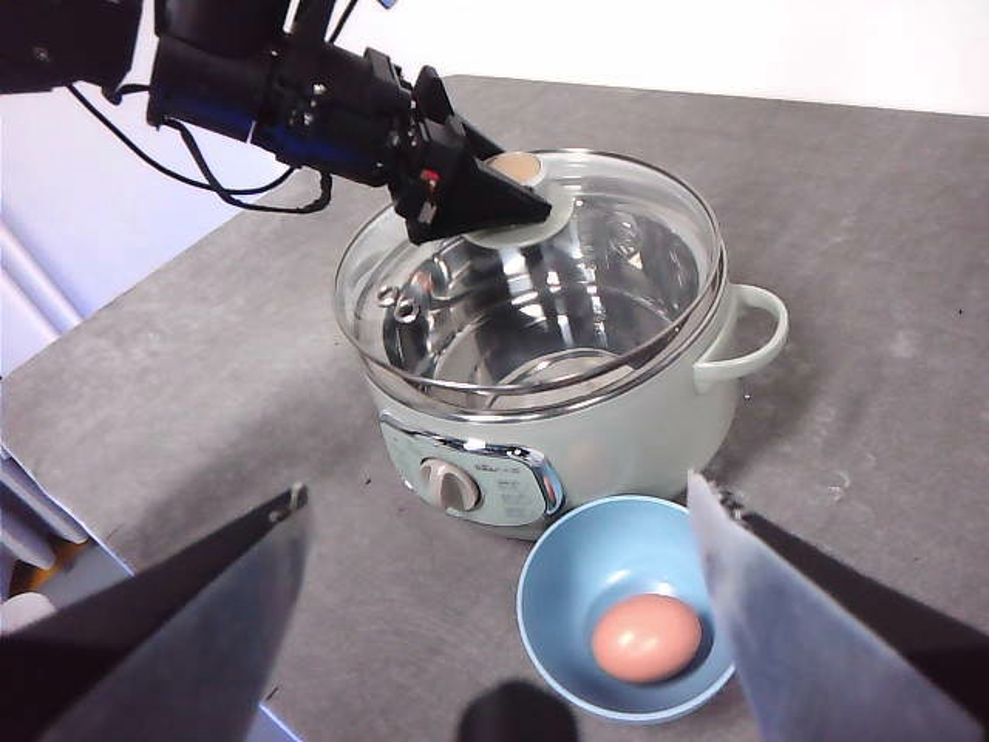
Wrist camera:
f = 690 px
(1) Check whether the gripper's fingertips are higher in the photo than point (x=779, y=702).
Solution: Yes
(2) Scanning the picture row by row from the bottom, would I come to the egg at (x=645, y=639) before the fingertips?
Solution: Yes
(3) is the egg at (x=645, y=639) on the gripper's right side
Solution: Yes
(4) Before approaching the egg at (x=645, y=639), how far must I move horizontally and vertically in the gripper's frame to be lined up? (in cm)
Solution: Right by 7.2 centimeters, down by 18.8 centimeters
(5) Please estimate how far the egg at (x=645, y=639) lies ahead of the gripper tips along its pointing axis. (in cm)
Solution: 16.9 centimeters
